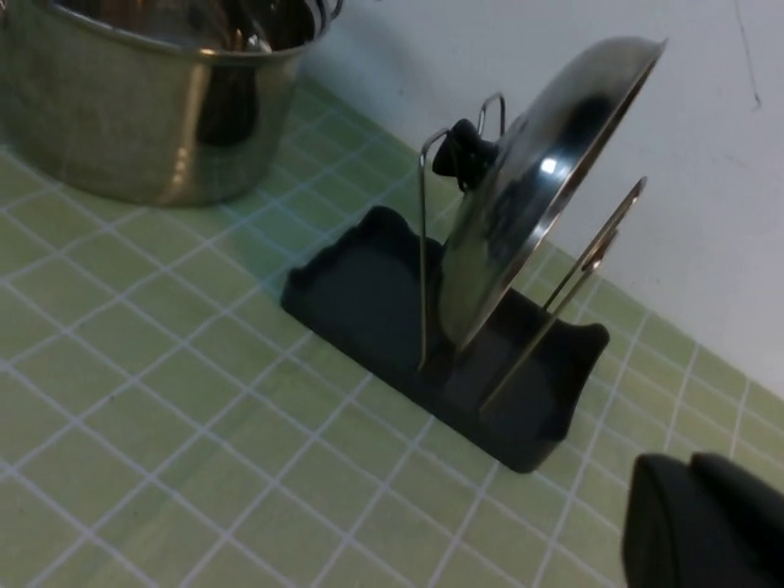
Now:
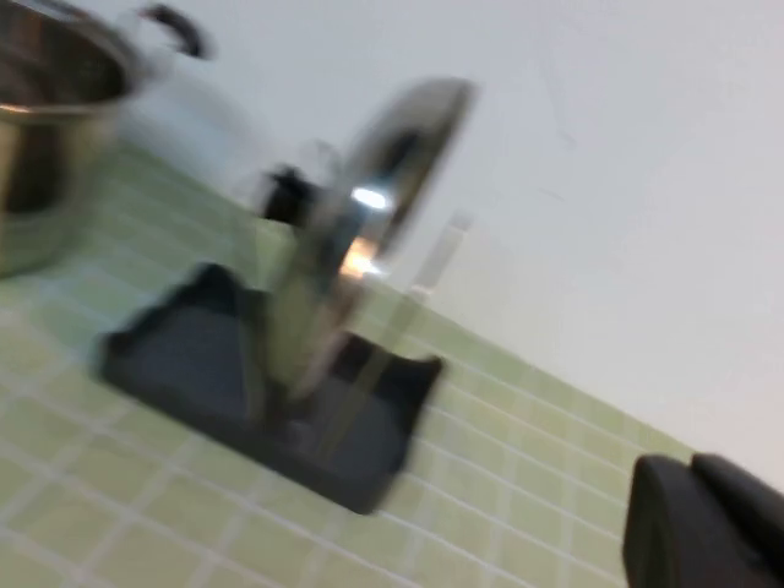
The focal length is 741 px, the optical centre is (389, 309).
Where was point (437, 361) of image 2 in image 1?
[603, 332]
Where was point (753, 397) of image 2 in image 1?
out of view
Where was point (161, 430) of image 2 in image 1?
[336, 365]
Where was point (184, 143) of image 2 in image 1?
[366, 86]
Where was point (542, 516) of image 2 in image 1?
hidden
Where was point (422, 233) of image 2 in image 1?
[597, 196]
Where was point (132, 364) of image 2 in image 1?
[315, 299]
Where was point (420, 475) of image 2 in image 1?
[576, 445]
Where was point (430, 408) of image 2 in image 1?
[591, 378]
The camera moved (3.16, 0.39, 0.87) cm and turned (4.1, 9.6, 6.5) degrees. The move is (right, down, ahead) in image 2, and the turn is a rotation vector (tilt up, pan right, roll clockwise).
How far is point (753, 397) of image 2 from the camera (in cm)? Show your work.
In image 1: out of view, so can't triangulate
Depth ≈ 63.2 cm
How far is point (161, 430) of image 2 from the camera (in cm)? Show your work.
In image 1: (336, 365)
Lens distortion: small
With the camera's turn undone = (336, 365) rotated by (-4.1, -9.6, -6.5) degrees = (218, 434)
Shift in x = 218 - 161 = 57 px
Pixels from centre = 218 - 389 = -171 px
Depth = (focal length * move right - pixels from centre * move ahead) / shift = (741 * 3.16 - (-171) * 0.87) / 57 = (2341.56 - (-148.77)) / 57 = 2490.33 / 57 = 43.7 cm
